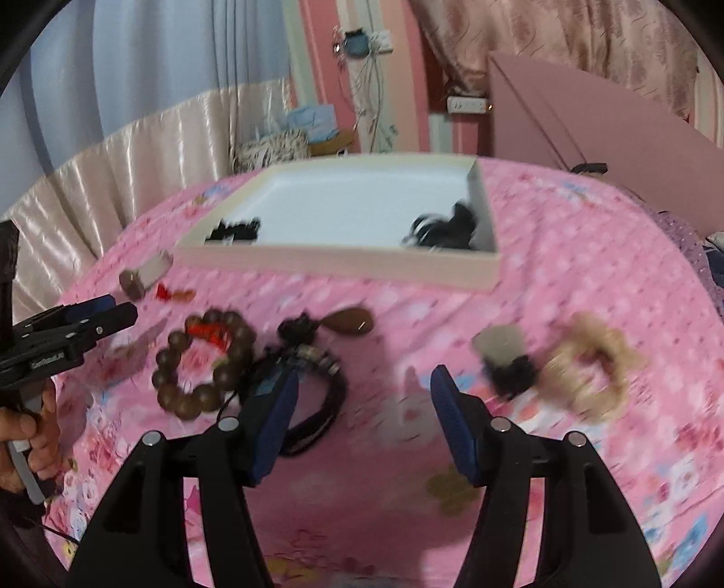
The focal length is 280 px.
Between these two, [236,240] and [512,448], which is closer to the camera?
[512,448]

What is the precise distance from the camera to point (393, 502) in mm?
103

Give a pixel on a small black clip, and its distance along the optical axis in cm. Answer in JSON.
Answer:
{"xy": [512, 373], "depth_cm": 13.3}

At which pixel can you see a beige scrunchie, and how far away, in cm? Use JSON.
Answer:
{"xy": [588, 367], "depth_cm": 13.2}

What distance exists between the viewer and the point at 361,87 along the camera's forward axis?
2.862 feet

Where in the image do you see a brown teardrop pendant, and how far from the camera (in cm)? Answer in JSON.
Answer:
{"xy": [351, 321], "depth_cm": 18.8}

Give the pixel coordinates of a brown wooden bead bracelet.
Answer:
(204, 362)

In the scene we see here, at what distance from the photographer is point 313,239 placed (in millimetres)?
280

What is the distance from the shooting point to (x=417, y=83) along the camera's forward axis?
0.811 meters

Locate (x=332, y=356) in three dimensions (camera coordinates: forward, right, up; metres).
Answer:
(0.175, -0.019, -0.038)

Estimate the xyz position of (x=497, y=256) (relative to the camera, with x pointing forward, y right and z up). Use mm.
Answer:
(176, 93, 28)

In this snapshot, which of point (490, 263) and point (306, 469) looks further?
point (490, 263)

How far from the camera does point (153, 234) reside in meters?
0.373

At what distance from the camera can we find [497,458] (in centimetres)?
6.1

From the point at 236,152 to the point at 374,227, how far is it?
707 mm

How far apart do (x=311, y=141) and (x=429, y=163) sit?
0.634 m

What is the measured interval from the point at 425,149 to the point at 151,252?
3.361 ft

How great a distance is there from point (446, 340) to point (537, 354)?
62mm

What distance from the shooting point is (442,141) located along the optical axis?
96.0 centimetres

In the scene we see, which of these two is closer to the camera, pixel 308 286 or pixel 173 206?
pixel 308 286

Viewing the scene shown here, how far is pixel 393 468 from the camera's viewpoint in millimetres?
117
